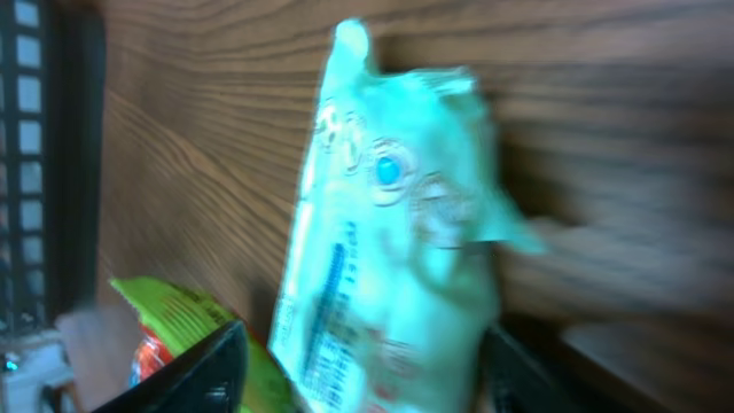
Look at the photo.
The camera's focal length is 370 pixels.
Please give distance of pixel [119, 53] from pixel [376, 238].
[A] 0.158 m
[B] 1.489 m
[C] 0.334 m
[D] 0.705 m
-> [C] 0.334 m
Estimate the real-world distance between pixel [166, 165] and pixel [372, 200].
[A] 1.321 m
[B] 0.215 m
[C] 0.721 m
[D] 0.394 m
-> [B] 0.215 m
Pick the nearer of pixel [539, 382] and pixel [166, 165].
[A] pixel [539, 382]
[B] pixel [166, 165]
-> [A] pixel [539, 382]
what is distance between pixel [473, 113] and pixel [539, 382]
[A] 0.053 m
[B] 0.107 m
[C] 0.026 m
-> [A] 0.053 m
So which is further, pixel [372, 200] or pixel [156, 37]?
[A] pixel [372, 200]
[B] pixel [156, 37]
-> [B] pixel [156, 37]
